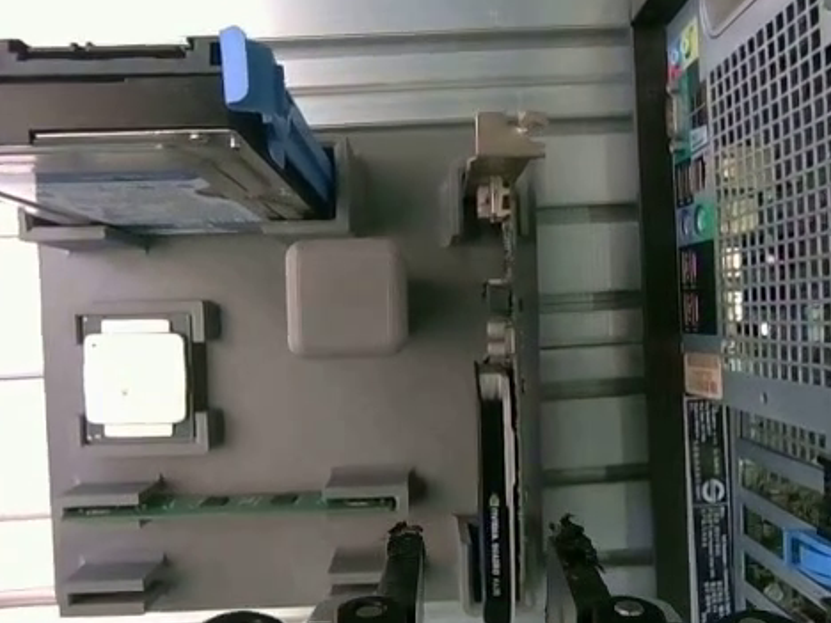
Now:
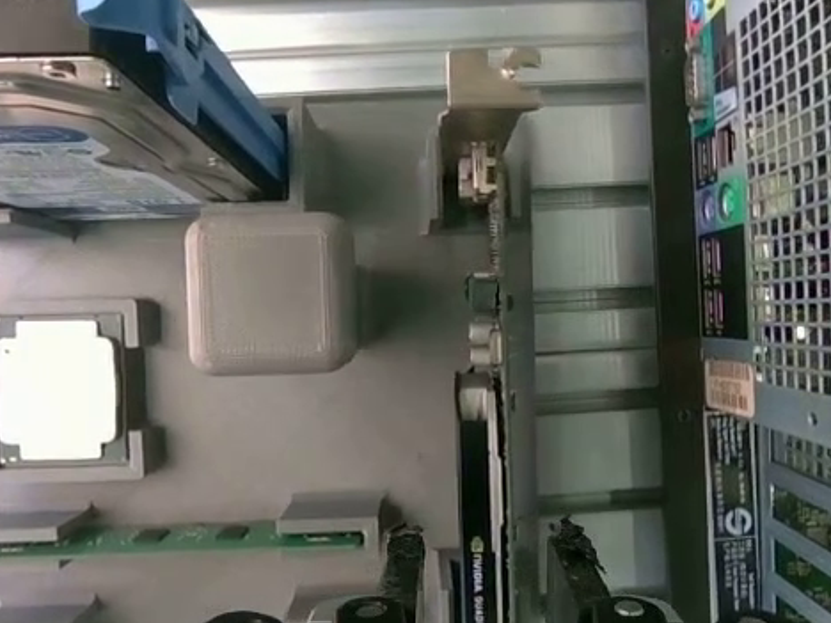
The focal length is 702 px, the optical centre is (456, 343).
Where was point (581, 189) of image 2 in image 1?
[579, 206]
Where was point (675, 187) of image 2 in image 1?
[658, 207]
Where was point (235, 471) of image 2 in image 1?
[284, 447]
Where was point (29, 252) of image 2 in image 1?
[109, 261]
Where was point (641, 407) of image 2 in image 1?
[631, 393]
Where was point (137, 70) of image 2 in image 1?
[252, 135]
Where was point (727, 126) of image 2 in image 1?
[700, 157]
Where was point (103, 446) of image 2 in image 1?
[174, 425]
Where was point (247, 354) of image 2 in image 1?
[332, 342]
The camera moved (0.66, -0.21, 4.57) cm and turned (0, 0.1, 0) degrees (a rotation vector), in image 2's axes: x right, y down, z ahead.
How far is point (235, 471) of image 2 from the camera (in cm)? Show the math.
In image 1: (284, 447)
Lens distortion: small
With the camera's turn undone = (284, 447) rotated by (0, -0.1, 0) degrees = (283, 447)
Parallax in x = 283 - 235 = 48 px
Pixels from centre = 283 - 456 = -173 px
Depth = (focal length * move right - pixels from centre * move ahead) / parallax = (702 * 0.66 - (-173) * 4.57) / 48 = (463.32 - (-790.61)) / 48 = 1253.93 / 48 = 26.1 cm
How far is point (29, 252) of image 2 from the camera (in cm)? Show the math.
In image 1: (109, 261)
Lens distortion: small
With the camera's turn undone = (109, 261) rotated by (0, -0.1, 0) degrees = (107, 261)
Parallax in x = 107 - 29 = 78 px
Pixels from centre = 107 - 456 = -349 px
Depth = (focal length * move right - pixels from centre * move ahead) / parallax = (702 * 0.66 - (-349) * 4.57) / 78 = (463.32 - (-1594.93)) / 78 = 2058.25 / 78 = 26.4 cm
